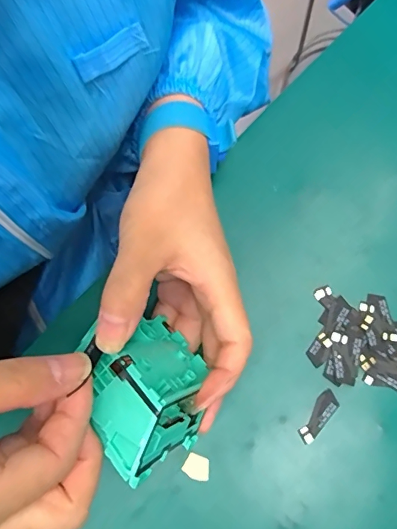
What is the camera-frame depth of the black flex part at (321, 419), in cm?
30.2
